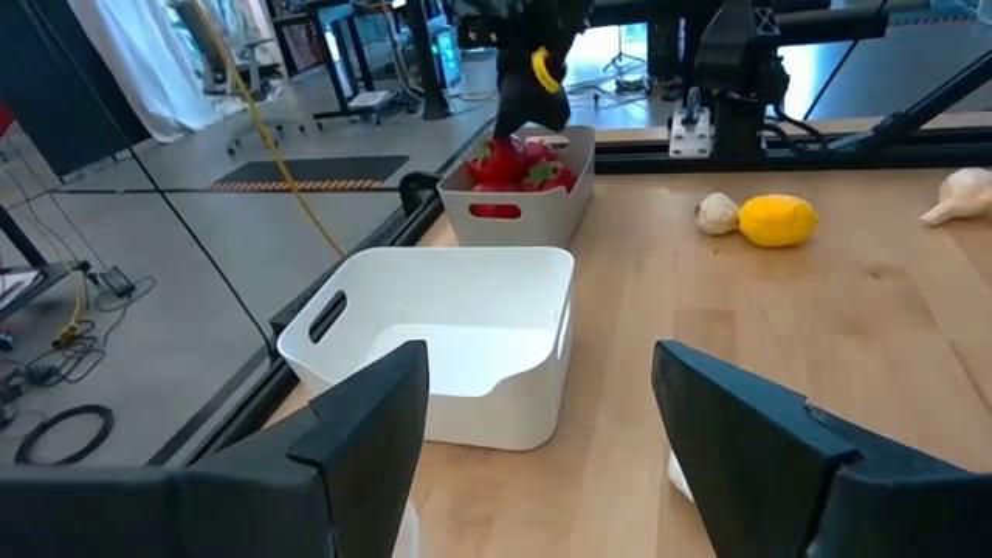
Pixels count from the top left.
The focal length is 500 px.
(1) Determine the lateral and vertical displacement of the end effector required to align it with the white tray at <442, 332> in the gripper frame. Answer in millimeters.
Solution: left by 63 mm, then down by 140 mm
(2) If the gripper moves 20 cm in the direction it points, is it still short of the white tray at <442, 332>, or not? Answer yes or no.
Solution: yes
